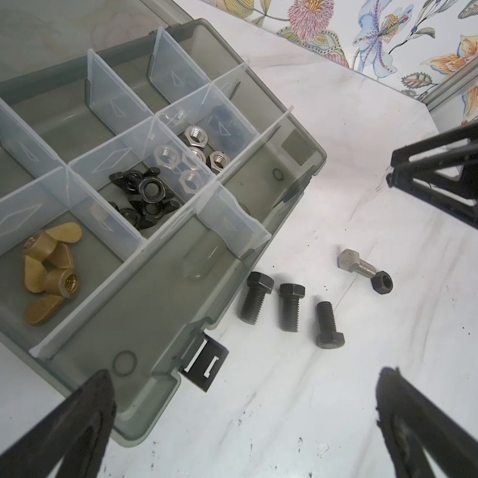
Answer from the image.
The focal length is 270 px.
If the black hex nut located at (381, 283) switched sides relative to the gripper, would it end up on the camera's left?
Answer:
yes
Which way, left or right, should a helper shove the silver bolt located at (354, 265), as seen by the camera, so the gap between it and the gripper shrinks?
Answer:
left
